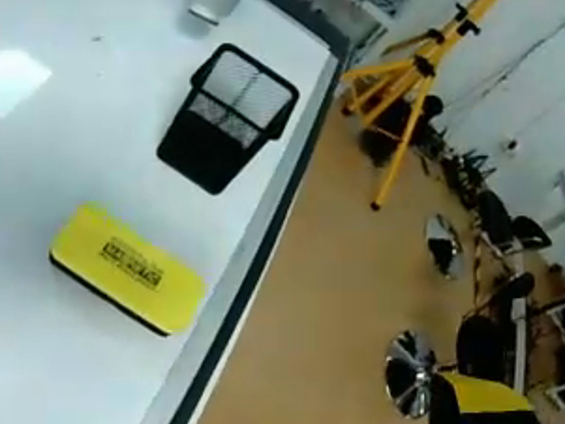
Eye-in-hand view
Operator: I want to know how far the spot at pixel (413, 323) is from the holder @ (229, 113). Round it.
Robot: ~1.6 m
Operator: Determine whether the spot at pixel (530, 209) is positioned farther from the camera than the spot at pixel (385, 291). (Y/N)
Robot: Y
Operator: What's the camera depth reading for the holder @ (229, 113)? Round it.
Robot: ~0.3 m
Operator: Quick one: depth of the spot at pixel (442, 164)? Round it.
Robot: ~2.5 m
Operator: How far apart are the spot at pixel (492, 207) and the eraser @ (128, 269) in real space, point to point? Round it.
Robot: ~1.9 m
